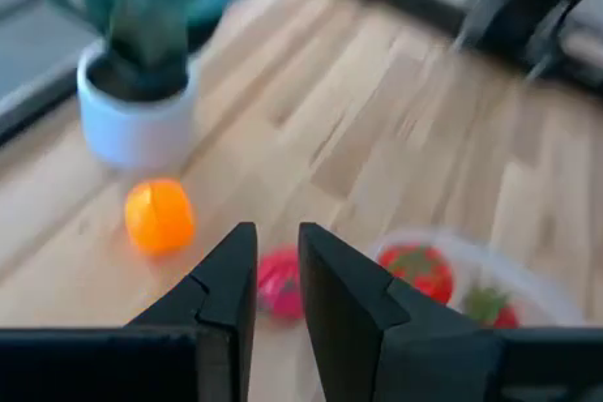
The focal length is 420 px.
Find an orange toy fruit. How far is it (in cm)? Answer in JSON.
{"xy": [157, 208], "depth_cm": 30.7}
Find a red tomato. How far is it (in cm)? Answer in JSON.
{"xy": [415, 262], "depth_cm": 30.3}
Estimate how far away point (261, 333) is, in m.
0.31
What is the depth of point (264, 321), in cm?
31.6
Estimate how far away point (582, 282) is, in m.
0.38
